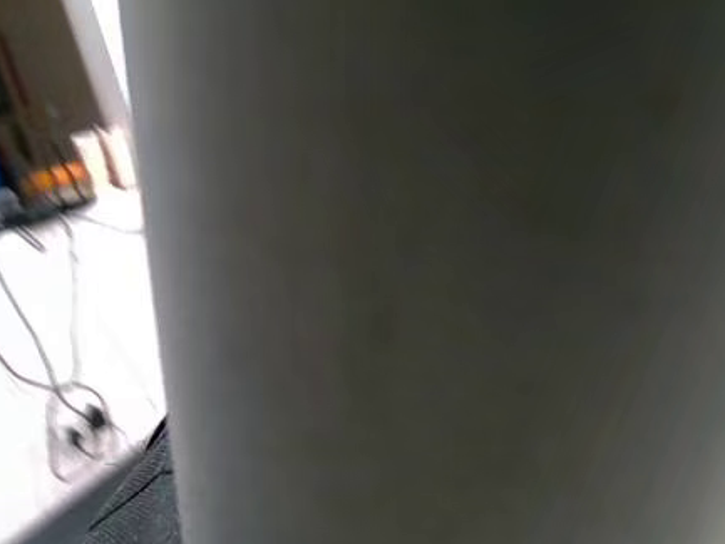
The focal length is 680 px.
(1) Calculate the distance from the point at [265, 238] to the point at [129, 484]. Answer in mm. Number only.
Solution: 44
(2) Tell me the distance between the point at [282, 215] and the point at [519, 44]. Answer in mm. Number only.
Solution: 17
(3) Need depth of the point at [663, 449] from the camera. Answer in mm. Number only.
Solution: 46
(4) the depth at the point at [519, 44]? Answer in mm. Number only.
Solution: 36
